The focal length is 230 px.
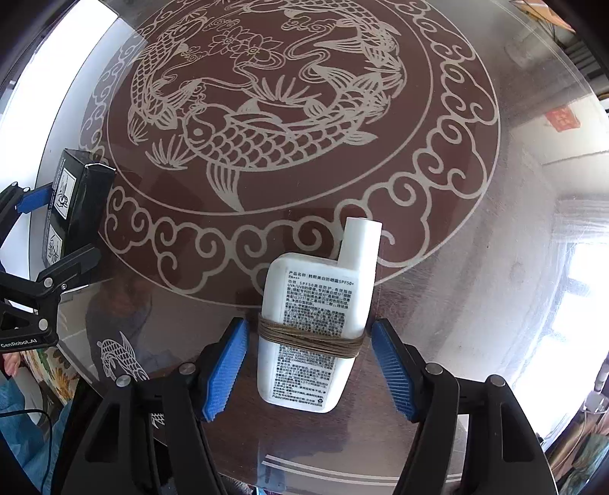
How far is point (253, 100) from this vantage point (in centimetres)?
10.3

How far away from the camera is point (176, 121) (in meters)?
0.106

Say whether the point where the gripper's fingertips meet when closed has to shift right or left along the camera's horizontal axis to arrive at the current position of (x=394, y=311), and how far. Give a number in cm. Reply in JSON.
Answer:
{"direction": "right", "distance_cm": 4.2}

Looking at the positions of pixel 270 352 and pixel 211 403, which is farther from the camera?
pixel 270 352

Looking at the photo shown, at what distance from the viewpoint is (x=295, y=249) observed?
0.370 feet

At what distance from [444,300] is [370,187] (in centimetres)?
7.0

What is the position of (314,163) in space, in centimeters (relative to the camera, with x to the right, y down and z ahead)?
(0.4, -4.4, 10.6)

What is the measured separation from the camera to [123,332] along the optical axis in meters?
0.124

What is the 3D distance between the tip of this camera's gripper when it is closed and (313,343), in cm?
3.4

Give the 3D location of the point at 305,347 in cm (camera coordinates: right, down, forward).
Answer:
(-0.1, 4.0, 9.6)

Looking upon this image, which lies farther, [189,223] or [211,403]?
[189,223]

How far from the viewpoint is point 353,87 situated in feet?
0.321

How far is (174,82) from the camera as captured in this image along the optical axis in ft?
0.333

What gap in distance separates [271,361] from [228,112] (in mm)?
130

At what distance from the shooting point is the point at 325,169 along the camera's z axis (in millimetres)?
106

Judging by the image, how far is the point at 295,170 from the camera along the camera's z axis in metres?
0.107

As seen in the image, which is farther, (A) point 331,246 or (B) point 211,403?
(A) point 331,246

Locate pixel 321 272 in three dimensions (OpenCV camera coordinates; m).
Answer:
(0.006, 0.007, 0.092)

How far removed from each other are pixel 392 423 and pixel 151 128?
0.247m

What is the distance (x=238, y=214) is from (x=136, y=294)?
87 millimetres

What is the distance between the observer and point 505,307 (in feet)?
0.334

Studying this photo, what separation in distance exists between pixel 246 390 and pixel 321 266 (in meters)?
0.092

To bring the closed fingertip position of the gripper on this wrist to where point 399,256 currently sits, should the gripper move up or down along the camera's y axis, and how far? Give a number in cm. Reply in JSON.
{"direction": "up", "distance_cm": 3.6}

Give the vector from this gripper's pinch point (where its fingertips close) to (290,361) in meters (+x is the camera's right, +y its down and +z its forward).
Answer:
(-0.009, 0.011, -0.031)

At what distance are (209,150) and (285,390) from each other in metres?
0.130
